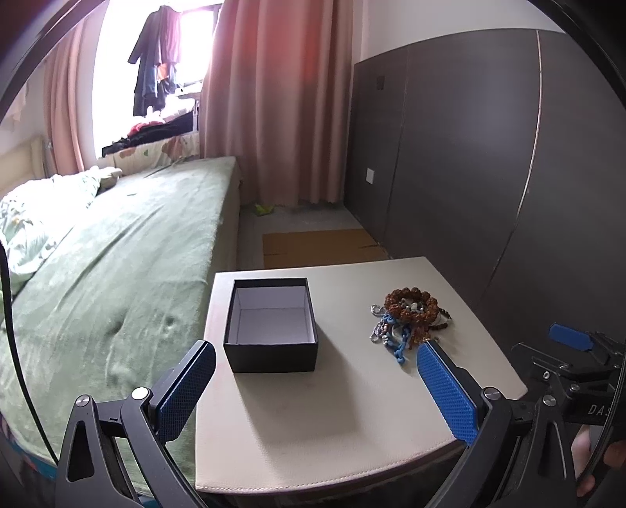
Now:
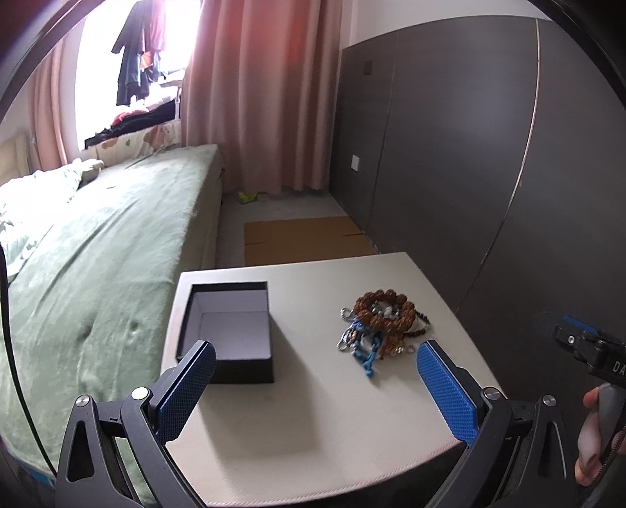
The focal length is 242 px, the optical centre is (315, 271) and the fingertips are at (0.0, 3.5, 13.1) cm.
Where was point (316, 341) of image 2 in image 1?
[350, 334]
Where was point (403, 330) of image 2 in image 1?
[429, 322]
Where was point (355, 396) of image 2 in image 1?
[390, 383]
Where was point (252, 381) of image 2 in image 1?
[293, 370]
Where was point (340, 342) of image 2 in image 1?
[372, 335]
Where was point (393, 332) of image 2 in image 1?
[420, 324]
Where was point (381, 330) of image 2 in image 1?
[410, 321]
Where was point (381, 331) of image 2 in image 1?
[410, 323]
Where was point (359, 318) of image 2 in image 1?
[390, 311]
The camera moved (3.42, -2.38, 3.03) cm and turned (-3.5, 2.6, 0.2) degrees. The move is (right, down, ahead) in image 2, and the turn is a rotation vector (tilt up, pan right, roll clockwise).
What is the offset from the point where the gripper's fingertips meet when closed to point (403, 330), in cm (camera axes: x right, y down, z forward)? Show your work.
Same point in image 1: (429, 322)
Lens distortion: small
Corrected for the turn = (429, 322) rotated by (3.5, -2.6, -0.2) degrees = (415, 306)
Parallax in y = 306 - 330 = -24 px
Pixels from centre = 306 - 271 = 35 px
Depth = (focal length * move down - pixels from centre * move ahead) / parallax = (242 * (-2.38) - 35 * 3.03) / (-24) = (-575.96 - 106.05) / (-24) = -682.01 / (-24) = 28.4 cm
Right of the camera ≈ 11.1 cm
Down from the camera ≈ 7.4 cm
From the fingertips = (right, down, depth) - fingertips = (11.1, 7.4, 28.4) - (0.0, 3.5, 13.1) = (11.1, 3.9, 15.3) cm
Would the fingertips close on that exact spot? no
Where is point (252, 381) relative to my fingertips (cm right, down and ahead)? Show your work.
Same point in image 1: (293, 370)
Lens distortion: too large to triangulate
Depth by eye ≈ 24.8 cm
Right of the camera ≈ -7.1 cm
Down from the camera ≈ 12.5 cm
From the fingertips = (right, down, depth) - fingertips = (-7.1, 12.5, 24.8) - (0.0, 3.5, 13.1) = (-7.1, 9.0, 11.7) cm
Would the fingertips close on that exact spot? no
